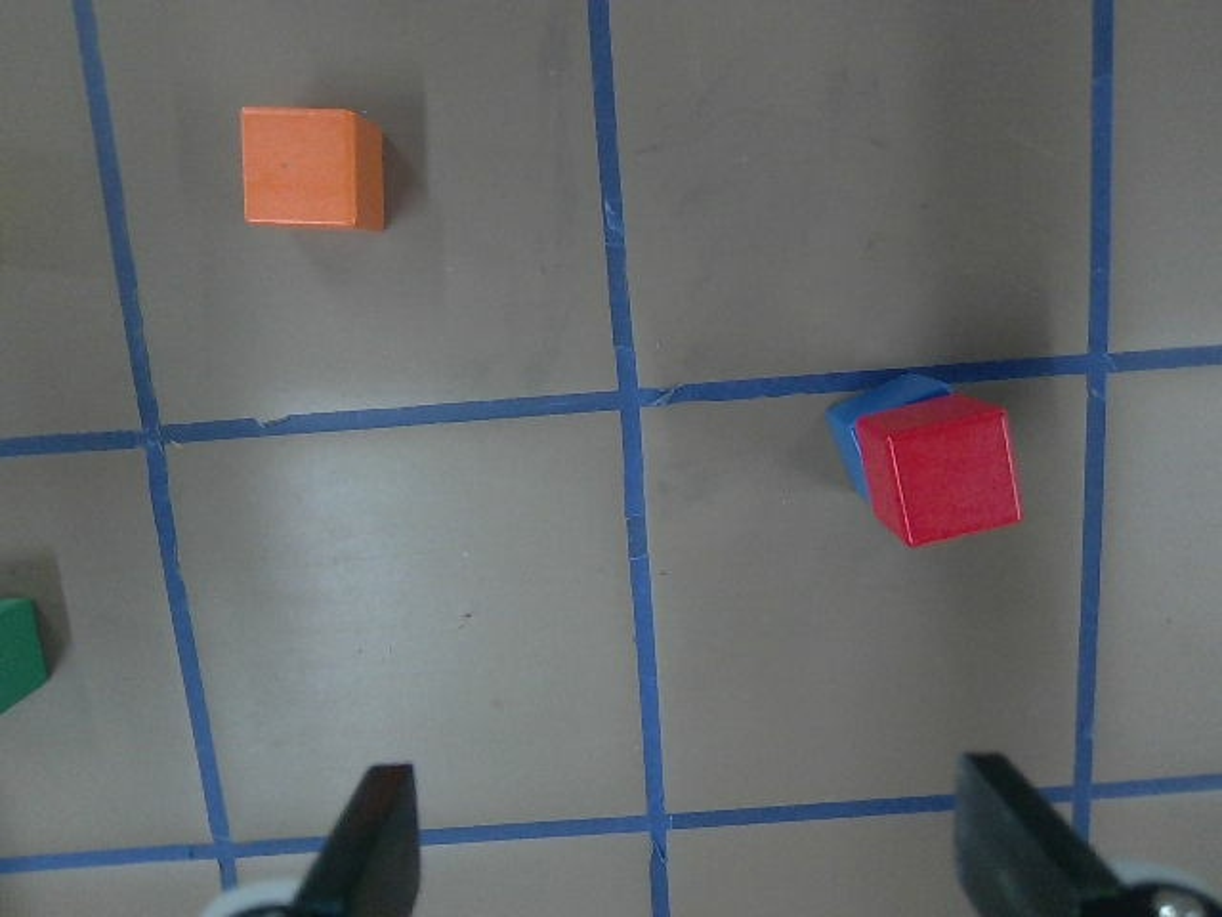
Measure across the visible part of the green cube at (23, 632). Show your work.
True span ≈ 5.0 cm
Opposite edges: (23, 598), (23, 696)
Span in the image = 696 − 598 = 98 px
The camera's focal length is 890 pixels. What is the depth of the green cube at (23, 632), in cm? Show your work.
Depth = focal length × true span / span in the image = 890 × 5.0 / 98 = 45.4 cm
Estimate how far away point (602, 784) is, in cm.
49.1
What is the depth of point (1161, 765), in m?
0.487
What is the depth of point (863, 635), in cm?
47.3
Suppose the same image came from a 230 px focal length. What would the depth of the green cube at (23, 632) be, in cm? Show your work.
Depth = focal length × true span / span in the image = 230 × 5.0 / 98 = 11.7 cm
